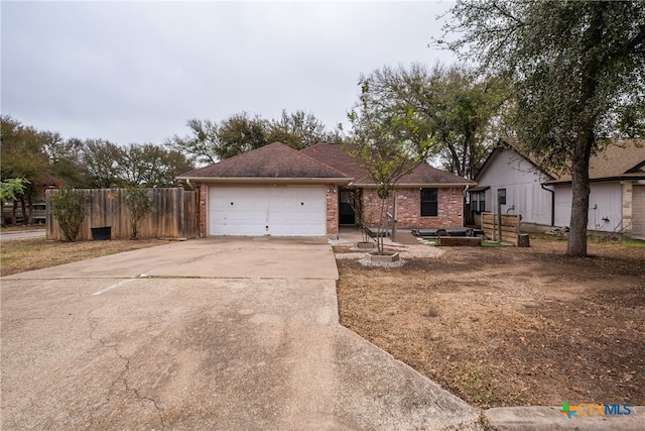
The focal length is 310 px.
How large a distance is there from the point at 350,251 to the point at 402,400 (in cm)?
676

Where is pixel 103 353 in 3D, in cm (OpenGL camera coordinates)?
(-202, -127, -288)

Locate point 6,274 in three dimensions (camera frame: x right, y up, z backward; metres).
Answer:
(-6.14, -1.14, -6.06)

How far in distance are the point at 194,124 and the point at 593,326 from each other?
2893 centimetres

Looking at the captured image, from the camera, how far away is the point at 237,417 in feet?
6.73

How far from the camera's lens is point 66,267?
6.42m

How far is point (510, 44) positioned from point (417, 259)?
17.7 feet

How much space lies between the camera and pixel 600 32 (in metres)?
5.70

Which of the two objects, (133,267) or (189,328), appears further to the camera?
(133,267)

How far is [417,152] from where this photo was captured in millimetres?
7004

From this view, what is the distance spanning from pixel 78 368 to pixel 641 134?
1140 centimetres

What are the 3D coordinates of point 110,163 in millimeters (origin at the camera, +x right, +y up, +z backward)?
(-19115, 4722, -28125)

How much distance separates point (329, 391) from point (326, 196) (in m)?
10.2

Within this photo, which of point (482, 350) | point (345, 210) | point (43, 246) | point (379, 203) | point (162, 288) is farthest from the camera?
point (345, 210)

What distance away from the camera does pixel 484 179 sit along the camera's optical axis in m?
21.9

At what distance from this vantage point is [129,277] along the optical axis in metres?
5.58

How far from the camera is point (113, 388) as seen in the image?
2365 mm

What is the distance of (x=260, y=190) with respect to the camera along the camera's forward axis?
12.3 meters

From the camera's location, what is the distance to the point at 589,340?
3.15 m

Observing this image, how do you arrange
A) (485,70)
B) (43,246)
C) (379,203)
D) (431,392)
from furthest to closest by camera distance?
(379,203)
(43,246)
(485,70)
(431,392)

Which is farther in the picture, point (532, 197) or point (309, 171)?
point (532, 197)

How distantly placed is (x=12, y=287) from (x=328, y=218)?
9.03 metres

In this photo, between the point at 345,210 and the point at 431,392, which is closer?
the point at 431,392
